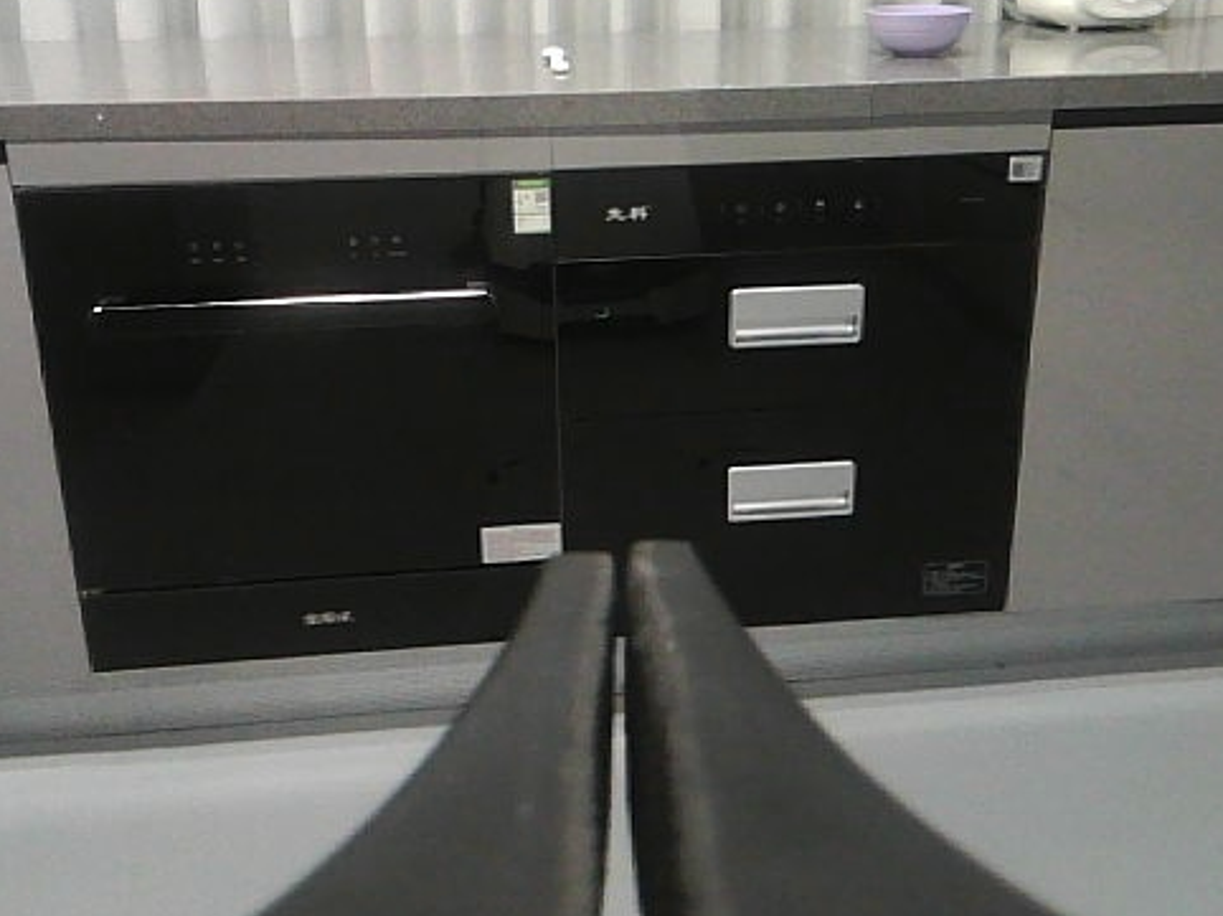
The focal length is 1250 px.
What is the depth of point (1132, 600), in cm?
168.9
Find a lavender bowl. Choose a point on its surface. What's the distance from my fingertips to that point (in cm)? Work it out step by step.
Where the fingertips would meet: pixel (614, 627), depth ≈ 12.0 cm
Lavender bowl: pixel (907, 26), depth ≈ 157.4 cm
Ahead = object depth - fingertip depth = 157.4 - 12.0 = 145.4 cm
Right of the fingertips ≈ 36.9 cm
Down from the fingertips ≈ -38.8 cm
Distance = sqrt(ahead^2 + right^2 + down^2) = sqrt(145.4^2 + 36.9^2 + (-38.8)^2) = 154.9 cm
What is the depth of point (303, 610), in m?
1.556
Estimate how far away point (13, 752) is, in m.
1.577
